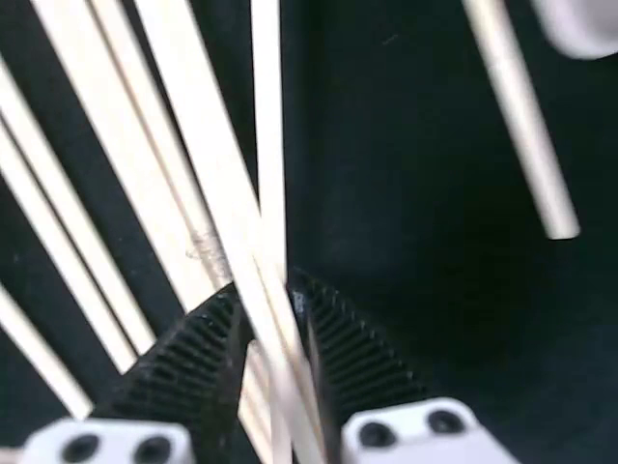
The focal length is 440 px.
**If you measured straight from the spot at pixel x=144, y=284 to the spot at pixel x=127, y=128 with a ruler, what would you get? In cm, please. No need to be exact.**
roughly 5 centimetres

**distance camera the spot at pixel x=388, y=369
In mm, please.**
roughly 93 millimetres

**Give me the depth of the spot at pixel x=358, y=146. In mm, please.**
roughly 132 millimetres

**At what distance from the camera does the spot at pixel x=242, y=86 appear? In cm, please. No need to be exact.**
roughly 12 centimetres

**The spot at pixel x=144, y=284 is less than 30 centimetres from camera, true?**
yes

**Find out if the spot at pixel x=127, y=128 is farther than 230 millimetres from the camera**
no

